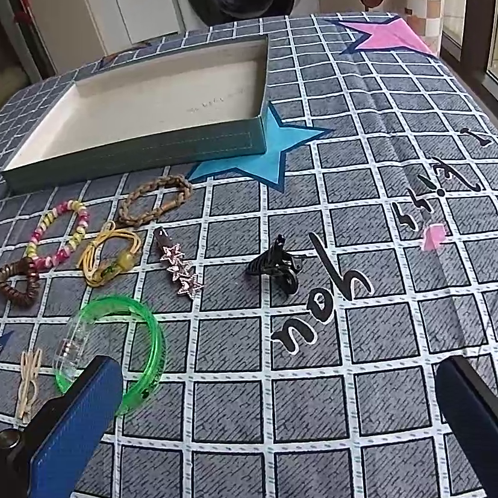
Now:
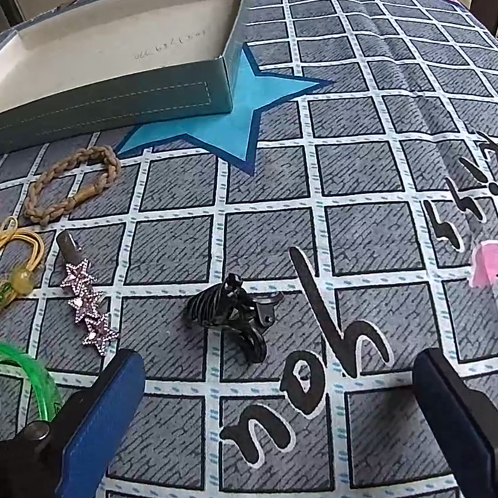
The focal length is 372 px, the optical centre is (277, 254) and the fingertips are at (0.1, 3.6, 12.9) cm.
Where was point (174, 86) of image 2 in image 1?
[224, 136]
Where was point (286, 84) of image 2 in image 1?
[302, 132]
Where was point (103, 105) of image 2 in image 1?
[170, 147]
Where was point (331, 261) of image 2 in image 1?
[334, 239]
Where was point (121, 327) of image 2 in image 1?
[204, 282]
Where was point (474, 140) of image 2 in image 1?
[430, 162]
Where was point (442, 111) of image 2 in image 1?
[408, 145]
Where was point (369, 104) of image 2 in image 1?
[358, 144]
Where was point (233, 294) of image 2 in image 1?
[277, 254]
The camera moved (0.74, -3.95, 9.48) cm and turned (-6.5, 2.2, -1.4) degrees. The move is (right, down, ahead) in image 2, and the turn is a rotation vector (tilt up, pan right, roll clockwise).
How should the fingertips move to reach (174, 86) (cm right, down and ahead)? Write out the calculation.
Same point in image 1: (224, 136)
Lens distortion: too large to triangulate
Depth ~ 18.3 cm
Right of the camera ~ -5.6 cm
Down from the camera ~ -9.2 cm
From the fingertips = (right, down, depth) - fingertips = (-5.6, -9.2, 18.3) - (0.1, 3.6, 12.9) = (-5.7, -12.8, 5.4) cm
Between the fingers? no
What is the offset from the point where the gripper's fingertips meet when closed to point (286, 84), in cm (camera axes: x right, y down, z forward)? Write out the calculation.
Same point in image 1: (302, 132)
Lens distortion: too large to triangulate
Depth ~ 21.2 cm
Right of the camera ~ 0.6 cm
Down from the camera ~ -10.5 cm
From the fingertips = (right, down, depth) - fingertips = (0.6, -10.5, 21.2) - (0.1, 3.6, 12.9) = (0.5, -14.1, 8.3) cm
Between the fingers? no
